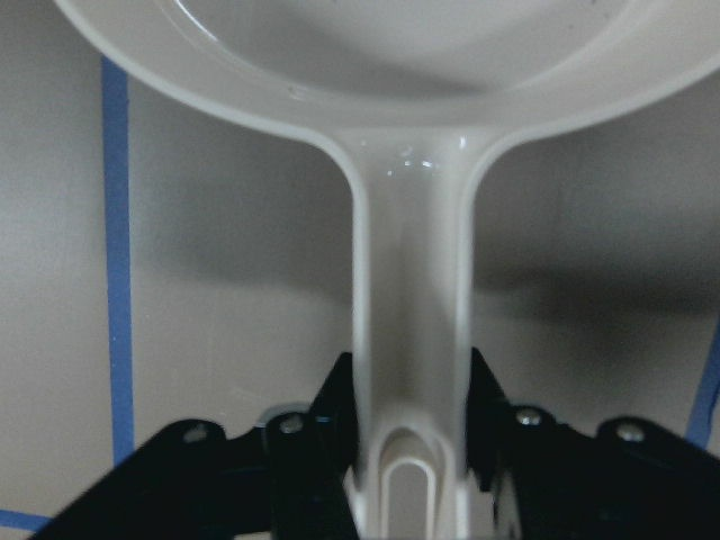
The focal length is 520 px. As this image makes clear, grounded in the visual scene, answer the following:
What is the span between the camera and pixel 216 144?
0.648 feet

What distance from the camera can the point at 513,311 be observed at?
0.20 meters

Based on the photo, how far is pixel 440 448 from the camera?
14.0cm

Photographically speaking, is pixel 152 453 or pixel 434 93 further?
pixel 434 93

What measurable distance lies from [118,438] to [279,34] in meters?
0.17

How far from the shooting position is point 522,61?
0.553 ft

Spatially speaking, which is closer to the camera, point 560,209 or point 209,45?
point 209,45

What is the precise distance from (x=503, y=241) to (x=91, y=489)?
0.501ft

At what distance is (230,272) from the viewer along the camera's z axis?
20.5 centimetres

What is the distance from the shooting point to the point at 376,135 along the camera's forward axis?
5.80 inches

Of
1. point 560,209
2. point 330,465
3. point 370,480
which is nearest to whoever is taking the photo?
point 330,465

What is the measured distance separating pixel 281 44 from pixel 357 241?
0.07 m

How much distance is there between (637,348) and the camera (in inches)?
7.76

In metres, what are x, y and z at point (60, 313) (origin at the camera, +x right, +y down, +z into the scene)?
(-0.125, 0.018, 0.214)

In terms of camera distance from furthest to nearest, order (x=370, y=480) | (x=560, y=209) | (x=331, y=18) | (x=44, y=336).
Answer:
(x=44, y=336) > (x=560, y=209) > (x=331, y=18) > (x=370, y=480)

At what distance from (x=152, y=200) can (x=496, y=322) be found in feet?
0.46

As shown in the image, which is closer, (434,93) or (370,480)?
(370,480)

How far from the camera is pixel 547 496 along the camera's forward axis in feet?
0.28

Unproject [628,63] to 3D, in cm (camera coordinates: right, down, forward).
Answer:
(8.0, -6.3, 15.9)

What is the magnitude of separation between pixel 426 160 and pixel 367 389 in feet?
0.21

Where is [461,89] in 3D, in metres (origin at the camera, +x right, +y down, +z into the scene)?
(0.032, -0.059, 0.171)

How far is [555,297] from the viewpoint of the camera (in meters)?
0.20

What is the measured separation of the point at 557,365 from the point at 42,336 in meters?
0.21
